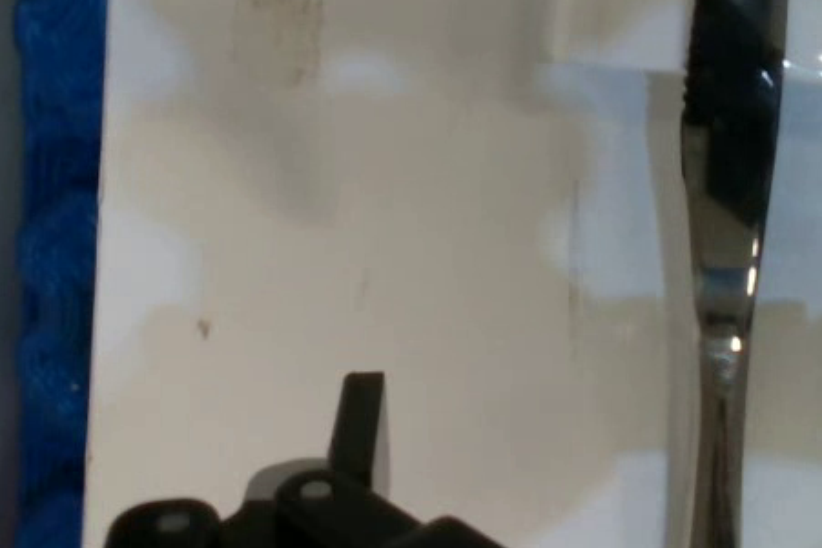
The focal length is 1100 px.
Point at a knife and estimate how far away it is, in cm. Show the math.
Pixel: (740, 0)
Edges: (683, 168), (772, 176)
Apparent size = √((772 − 683)² + (176 − 168)²) = 89 px
Actual size ≈ 1.7 cm
Distance from the camera = focal length × actual size / apparent size = 1100 × 1.7 / 89 = 21.0 cm
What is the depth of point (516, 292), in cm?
24.3
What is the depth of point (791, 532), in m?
0.248
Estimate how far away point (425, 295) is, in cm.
24.6
